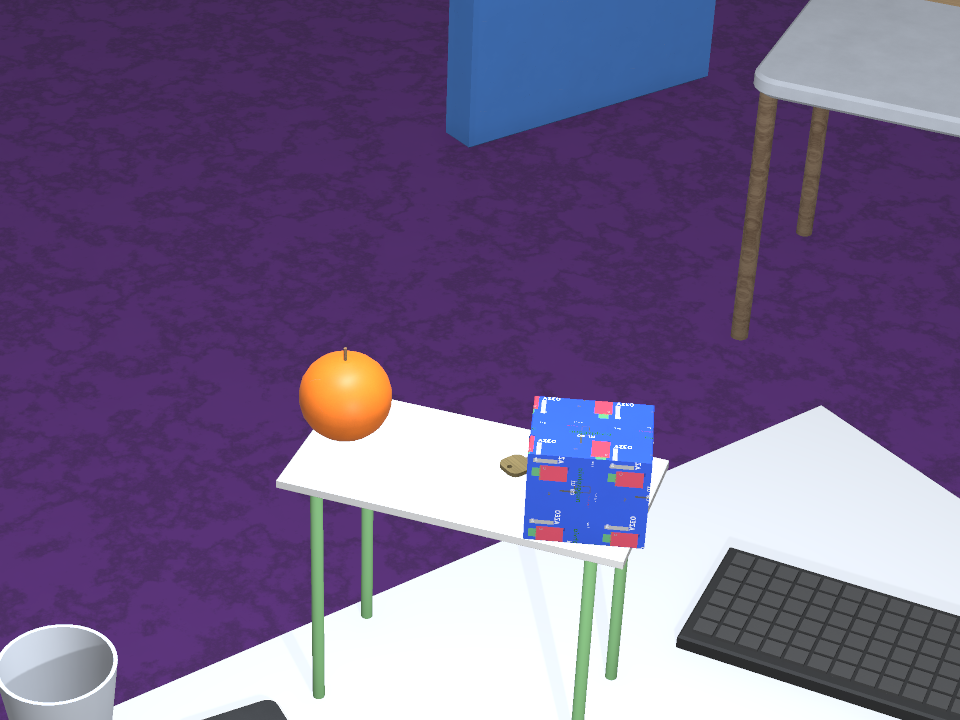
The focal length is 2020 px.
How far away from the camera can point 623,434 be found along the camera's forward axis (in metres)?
1.375

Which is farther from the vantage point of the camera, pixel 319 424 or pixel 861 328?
pixel 861 328

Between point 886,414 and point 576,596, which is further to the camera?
point 886,414

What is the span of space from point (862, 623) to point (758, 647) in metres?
0.093

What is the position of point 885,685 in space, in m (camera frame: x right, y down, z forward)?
(0.314, 0.252, 1.565)

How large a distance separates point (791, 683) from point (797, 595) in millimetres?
93

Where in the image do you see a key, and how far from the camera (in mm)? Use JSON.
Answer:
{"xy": [514, 465], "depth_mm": 1460}

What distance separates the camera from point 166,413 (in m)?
3.020

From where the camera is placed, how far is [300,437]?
2.980m

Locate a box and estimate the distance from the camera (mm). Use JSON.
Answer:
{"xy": [589, 472], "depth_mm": 1357}

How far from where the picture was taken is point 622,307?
332.1cm

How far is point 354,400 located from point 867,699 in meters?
0.468

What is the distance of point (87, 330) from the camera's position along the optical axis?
3.206 m

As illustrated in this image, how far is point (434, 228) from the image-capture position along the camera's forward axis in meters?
3.522

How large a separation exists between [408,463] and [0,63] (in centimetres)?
279.6

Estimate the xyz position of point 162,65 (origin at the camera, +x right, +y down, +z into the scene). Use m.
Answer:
(-0.635, -0.589, 4.042)

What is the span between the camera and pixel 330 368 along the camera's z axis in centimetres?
145.4

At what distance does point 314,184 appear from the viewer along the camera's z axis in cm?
364.3

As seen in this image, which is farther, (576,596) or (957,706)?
(576,596)
